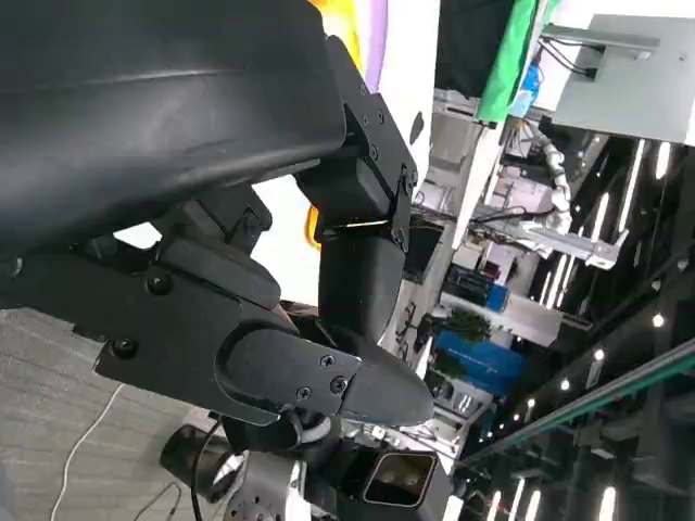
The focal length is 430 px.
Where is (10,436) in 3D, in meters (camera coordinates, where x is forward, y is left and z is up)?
(1.008, 0.817, -0.419)

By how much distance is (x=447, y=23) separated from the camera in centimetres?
86.1

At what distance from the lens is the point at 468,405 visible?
5117mm

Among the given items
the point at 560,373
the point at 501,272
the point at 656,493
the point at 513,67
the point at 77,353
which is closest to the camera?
the point at 513,67

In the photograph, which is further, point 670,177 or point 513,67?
point 670,177

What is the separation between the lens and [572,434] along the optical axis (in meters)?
4.24

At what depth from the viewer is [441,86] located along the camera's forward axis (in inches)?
39.00

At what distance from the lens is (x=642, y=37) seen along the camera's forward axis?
128.9 cm

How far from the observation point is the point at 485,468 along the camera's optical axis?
16.293ft

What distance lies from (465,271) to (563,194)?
3238 millimetres

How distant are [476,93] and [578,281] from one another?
15.535 ft

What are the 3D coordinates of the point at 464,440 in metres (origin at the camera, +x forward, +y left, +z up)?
(5.044, -1.312, -2.120)

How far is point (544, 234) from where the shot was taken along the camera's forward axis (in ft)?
7.61

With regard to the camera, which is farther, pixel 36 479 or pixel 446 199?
pixel 446 199

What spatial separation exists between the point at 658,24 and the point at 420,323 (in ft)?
11.45

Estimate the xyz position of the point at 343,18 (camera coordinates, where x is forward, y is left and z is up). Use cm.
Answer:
(34.3, 0.8, 19.7)

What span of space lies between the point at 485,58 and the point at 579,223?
5.04m

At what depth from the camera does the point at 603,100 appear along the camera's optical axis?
4.144ft

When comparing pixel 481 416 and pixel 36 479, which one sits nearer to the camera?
pixel 36 479

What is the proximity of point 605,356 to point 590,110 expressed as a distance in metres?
3.52

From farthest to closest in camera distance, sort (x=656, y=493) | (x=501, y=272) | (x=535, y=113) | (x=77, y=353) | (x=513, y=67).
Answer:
(x=501, y=272)
(x=656, y=493)
(x=535, y=113)
(x=77, y=353)
(x=513, y=67)

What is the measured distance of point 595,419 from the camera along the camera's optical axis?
12.508 ft

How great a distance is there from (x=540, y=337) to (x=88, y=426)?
477.9 centimetres
